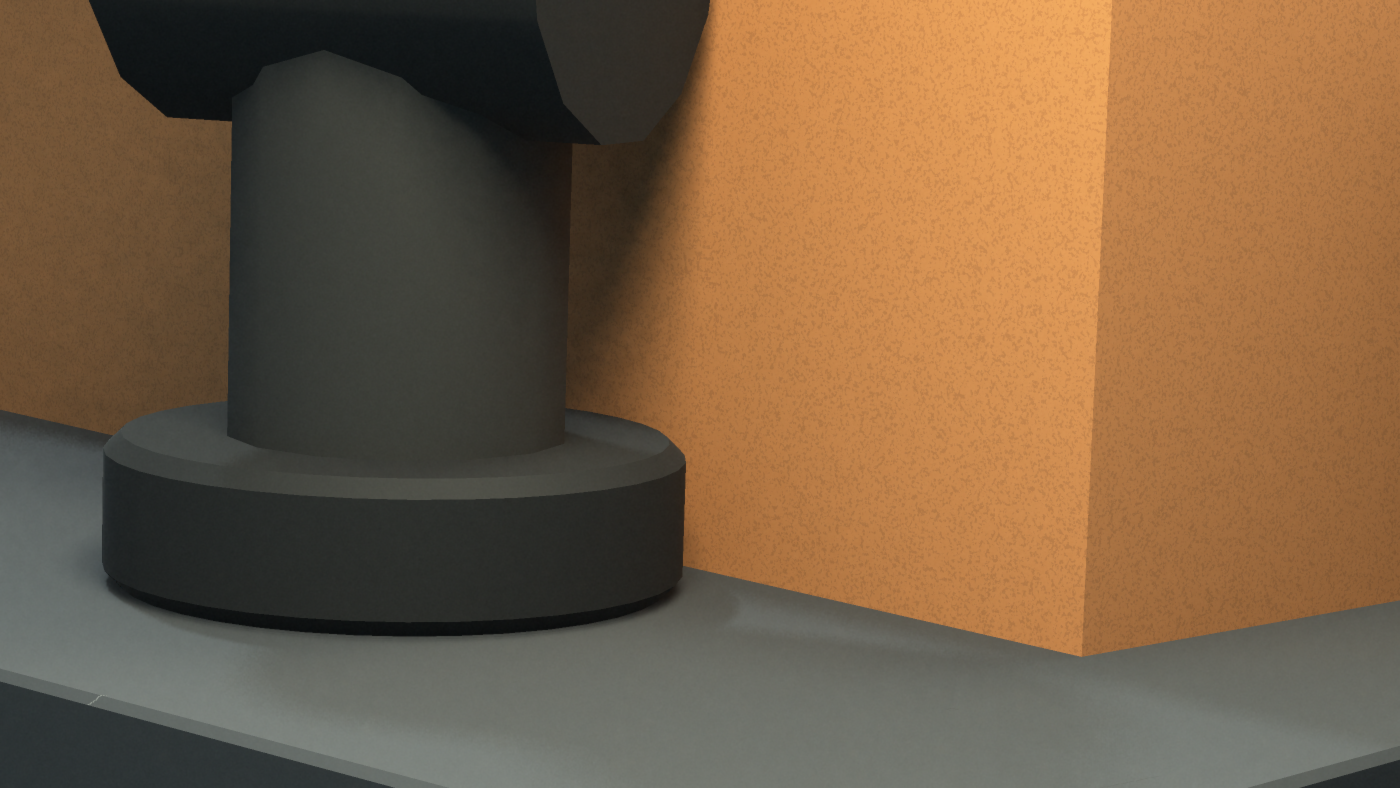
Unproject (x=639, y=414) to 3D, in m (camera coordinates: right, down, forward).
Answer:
(-0.015, 0.005, 0.938)

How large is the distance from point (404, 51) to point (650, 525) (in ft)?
0.397

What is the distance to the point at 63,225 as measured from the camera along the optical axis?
1.117m

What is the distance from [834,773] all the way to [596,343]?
0.246 metres

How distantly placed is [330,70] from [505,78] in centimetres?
4.2

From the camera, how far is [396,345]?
851 mm

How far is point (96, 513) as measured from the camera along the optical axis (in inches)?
38.45

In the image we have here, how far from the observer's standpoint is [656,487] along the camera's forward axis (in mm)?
866

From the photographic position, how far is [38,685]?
0.781 metres

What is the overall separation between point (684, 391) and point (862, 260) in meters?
0.070

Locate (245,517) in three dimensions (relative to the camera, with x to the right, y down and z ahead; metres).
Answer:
(-0.099, 0.027, 0.834)

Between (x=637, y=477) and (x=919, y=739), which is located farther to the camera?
(x=637, y=477)

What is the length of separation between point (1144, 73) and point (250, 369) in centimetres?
21.2

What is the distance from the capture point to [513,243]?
33.85 inches

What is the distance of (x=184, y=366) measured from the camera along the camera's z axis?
3.534 ft

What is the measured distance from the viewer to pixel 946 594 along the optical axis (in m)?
0.866

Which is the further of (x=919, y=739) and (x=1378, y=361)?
(x=1378, y=361)

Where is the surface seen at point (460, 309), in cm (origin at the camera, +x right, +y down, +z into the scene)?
(-5.3, -1.9, 85.4)

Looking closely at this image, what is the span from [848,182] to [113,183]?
297 millimetres

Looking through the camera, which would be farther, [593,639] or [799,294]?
[799,294]

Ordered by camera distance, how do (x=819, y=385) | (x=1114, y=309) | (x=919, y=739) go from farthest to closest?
(x=819, y=385) > (x=1114, y=309) > (x=919, y=739)

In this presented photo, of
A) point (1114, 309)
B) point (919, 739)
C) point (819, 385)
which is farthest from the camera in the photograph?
point (819, 385)

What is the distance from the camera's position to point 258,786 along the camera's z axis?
2.412 ft
